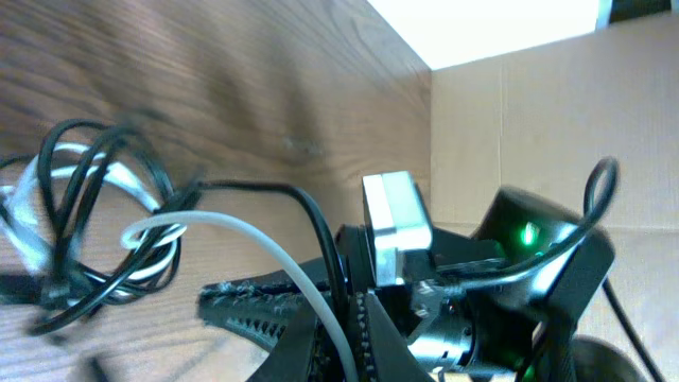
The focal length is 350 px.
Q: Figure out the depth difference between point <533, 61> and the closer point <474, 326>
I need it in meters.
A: 0.561
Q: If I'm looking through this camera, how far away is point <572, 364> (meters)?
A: 0.198
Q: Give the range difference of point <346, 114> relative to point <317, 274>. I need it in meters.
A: 0.382
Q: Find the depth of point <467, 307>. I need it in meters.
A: 0.210
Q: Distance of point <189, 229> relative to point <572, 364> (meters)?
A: 0.315
